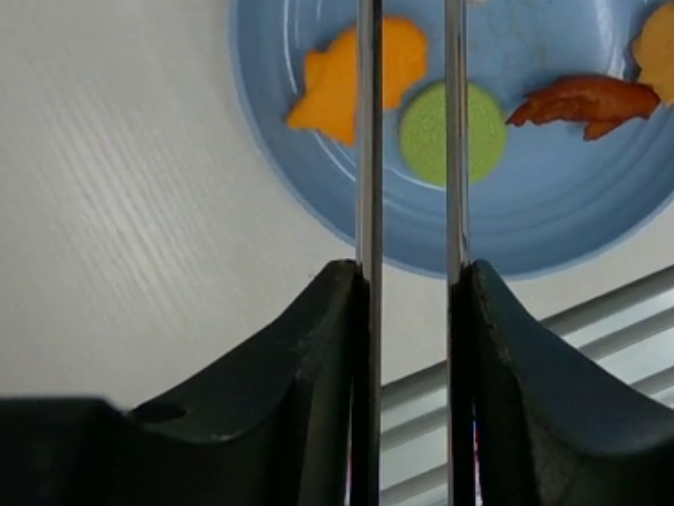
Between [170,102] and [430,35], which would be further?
[170,102]

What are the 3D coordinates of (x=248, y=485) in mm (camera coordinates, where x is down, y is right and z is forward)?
(17, -6, 56)

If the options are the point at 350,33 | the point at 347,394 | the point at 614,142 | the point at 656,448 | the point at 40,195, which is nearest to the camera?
the point at 656,448

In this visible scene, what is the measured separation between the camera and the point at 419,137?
288 millimetres

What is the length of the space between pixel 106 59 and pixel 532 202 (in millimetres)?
188

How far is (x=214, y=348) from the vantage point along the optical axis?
1.113 ft

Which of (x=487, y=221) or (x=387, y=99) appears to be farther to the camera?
(x=487, y=221)

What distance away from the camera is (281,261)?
0.323 meters

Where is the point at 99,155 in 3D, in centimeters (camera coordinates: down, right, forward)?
(-4.2, -10.0, 30.9)

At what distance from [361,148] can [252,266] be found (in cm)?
8.7

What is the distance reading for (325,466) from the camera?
0.308 ft

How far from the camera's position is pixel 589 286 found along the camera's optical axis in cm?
32.3

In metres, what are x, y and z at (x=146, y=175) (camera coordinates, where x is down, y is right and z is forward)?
(-0.034, -0.081, 0.311)

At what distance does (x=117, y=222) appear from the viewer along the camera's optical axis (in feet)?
1.047

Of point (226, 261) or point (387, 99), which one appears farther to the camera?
point (226, 261)

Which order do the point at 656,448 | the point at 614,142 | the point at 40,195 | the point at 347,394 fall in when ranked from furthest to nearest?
1. the point at 40,195
2. the point at 614,142
3. the point at 347,394
4. the point at 656,448

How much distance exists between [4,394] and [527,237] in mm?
250

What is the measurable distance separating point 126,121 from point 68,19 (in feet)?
0.151

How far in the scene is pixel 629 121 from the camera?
11.37 inches

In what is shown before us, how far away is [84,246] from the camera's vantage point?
12.75 inches

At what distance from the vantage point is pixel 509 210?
0.304m

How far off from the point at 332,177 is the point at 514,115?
7.9cm

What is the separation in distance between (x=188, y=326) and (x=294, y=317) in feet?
0.759
